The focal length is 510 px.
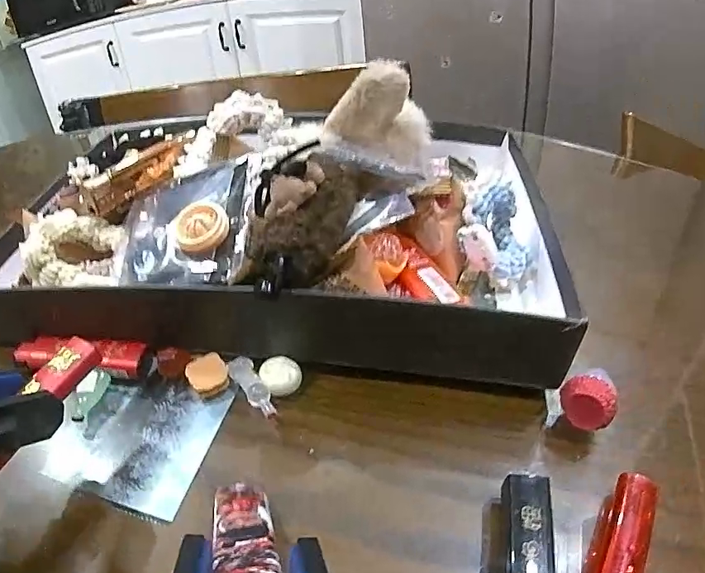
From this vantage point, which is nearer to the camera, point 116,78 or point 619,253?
point 619,253

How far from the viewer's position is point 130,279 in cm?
21.9

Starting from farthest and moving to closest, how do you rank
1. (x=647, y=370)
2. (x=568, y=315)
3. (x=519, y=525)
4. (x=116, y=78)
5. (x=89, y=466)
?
(x=116, y=78), (x=647, y=370), (x=568, y=315), (x=89, y=466), (x=519, y=525)

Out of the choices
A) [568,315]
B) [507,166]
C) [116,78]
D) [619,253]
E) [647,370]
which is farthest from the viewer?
[116,78]

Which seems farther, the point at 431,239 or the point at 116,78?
the point at 116,78

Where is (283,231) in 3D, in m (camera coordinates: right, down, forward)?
(-0.026, -0.021, 0.193)

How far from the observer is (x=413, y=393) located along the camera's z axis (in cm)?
21.5

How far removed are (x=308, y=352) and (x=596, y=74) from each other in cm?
117.7

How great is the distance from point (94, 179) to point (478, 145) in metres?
0.257

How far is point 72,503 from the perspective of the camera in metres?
0.169

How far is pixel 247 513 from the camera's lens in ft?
0.451

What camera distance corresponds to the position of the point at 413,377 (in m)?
0.223

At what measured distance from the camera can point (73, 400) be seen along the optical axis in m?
0.210

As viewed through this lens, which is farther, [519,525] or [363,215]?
[363,215]

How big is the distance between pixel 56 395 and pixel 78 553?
63 mm

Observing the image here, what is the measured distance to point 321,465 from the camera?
187mm

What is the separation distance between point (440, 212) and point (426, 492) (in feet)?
0.432

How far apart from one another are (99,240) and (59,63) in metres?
1.911

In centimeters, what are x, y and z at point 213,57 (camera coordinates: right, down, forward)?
(-42.8, -82.2, 160.4)

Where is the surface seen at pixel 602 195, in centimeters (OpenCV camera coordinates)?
(20.1, -8.3, 37.2)

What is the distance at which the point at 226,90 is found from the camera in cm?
59.8

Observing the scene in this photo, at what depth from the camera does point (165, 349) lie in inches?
8.48

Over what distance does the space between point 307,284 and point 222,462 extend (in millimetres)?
78
